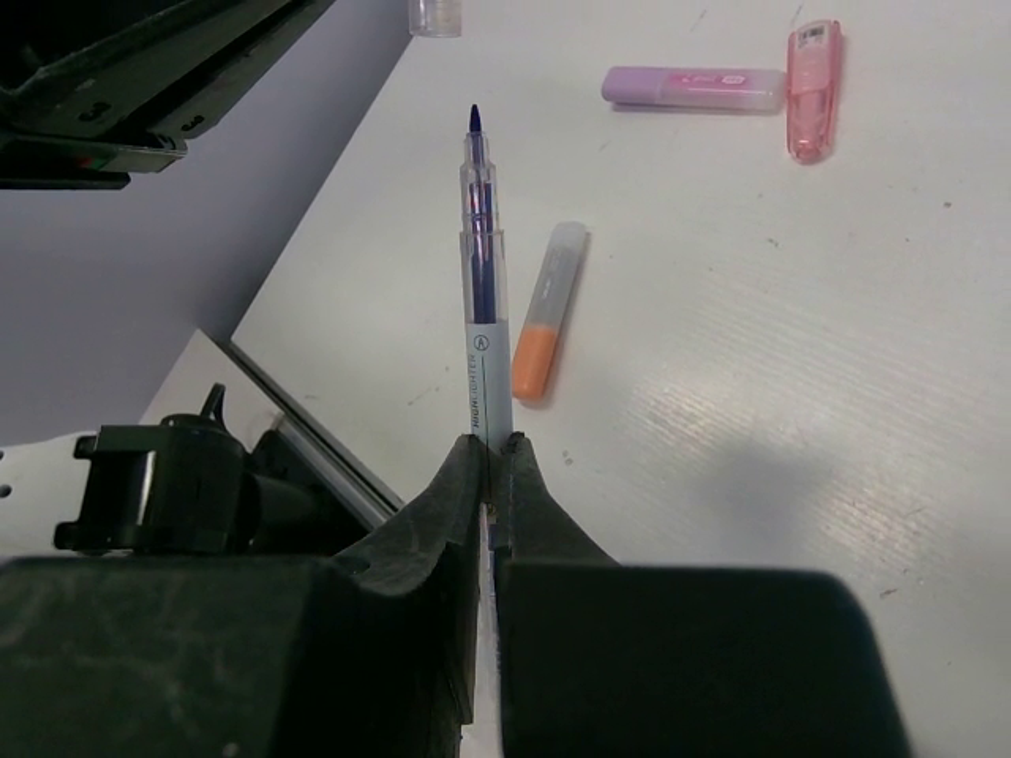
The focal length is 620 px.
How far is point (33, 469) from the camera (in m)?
0.312
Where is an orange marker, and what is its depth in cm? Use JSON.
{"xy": [542, 327], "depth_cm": 37.3}
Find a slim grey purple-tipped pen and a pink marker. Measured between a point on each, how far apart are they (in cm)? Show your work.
Slim grey purple-tipped pen: pixel (485, 308), depth ~ 13.8 cm
Pink marker: pixel (752, 90), depth ~ 34.9 cm
Gap across the image ~ 20.3 cm
Depth gap = 34.9 - 13.8 = 21.1 cm
Straight-line distance = sqrt(gap across the image**2 + depth gap**2) = sqrt(20.3**2 + 21.1**2) = 29.3 cm
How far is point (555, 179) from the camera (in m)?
0.427
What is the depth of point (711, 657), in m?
0.031
